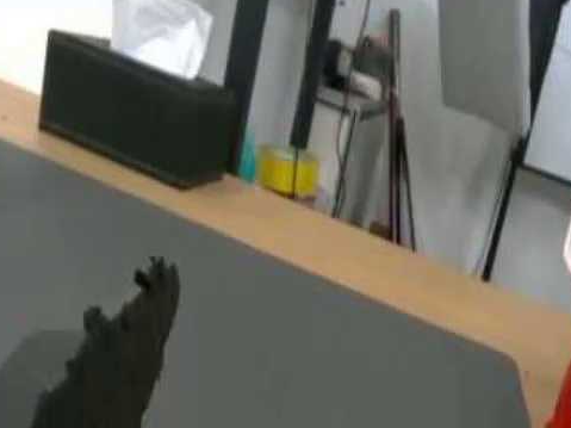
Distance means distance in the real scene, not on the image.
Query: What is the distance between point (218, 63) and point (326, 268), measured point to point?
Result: 0.583 m
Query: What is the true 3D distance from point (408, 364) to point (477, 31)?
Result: 1.455 m
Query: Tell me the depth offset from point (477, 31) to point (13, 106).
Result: -0.878 m
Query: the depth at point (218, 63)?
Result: 1.145 m
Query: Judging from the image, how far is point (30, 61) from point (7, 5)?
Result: 0.069 m
